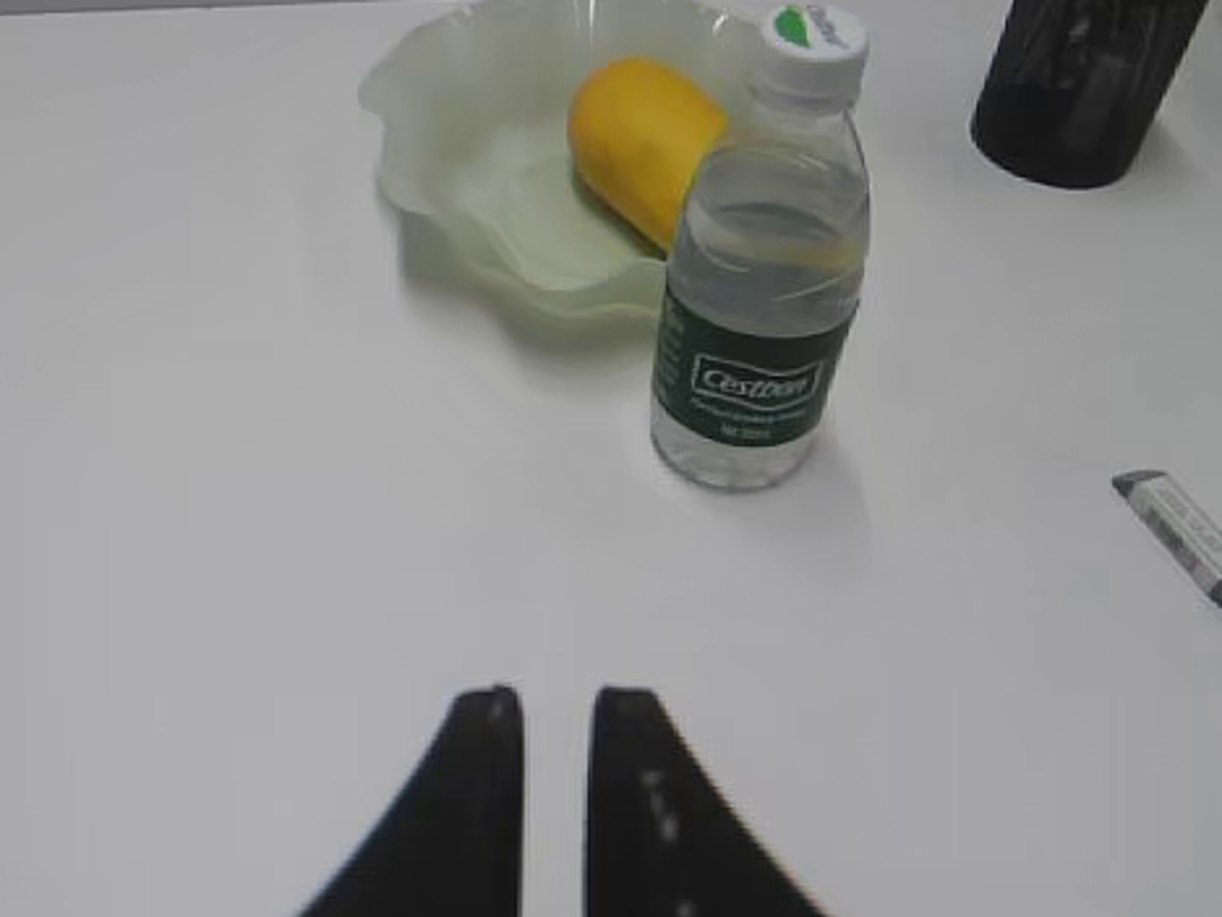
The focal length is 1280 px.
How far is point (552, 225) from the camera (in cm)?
56.3
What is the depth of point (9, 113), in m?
0.602
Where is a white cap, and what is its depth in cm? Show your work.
Pixel: (813, 61)
Opposite edges: (764, 48), (864, 61)
Span in the image = sqrt((864 - 764)^2 + (61 - 48)^2) = 101 px
Actual span ≈ 2.8 cm
Distance = focal length * actual span / span in the image = 1280 * 2.8 / 101 = 35.5 cm
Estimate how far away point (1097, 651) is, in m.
0.424
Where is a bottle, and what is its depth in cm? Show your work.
Pixel: (766, 265)
Opposite edges: (678, 231), (863, 262)
Span in the image = sqrt((863 - 678)^2 + (262 - 231)^2) = 188 px
Actual span ≈ 5.8 cm
Distance = focal length * actual span / span in the image = 1280 * 5.8 / 188 = 39.5 cm
